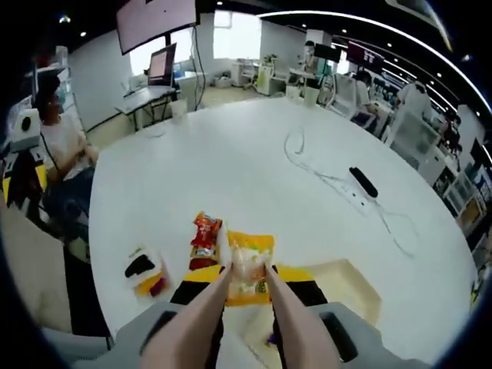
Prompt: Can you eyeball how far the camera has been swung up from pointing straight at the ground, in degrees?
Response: 44°

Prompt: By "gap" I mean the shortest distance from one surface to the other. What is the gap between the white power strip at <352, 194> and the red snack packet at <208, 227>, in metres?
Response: 0.283 m

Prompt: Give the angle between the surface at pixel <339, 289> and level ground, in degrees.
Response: 2°

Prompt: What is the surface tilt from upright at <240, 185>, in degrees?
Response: 90°

